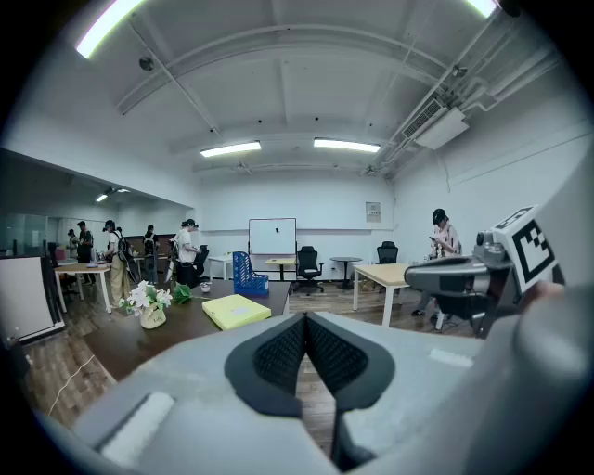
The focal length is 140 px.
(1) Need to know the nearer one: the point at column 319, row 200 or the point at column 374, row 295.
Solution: The point at column 374, row 295 sits closer.
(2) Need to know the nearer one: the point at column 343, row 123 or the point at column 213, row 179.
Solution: The point at column 343, row 123 sits closer.
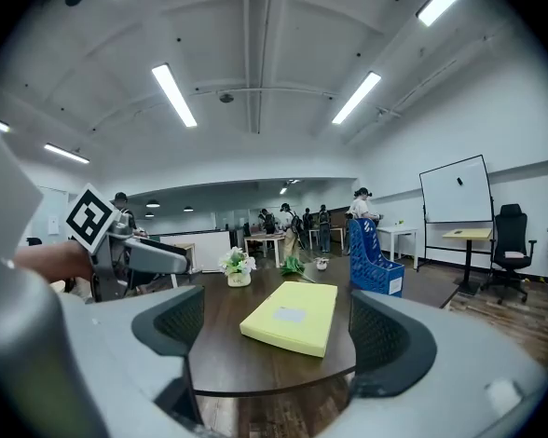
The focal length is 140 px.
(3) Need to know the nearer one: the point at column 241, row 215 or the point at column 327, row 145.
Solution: The point at column 327, row 145 sits closer.
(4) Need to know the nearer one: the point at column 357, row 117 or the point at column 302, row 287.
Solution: The point at column 302, row 287 sits closer.
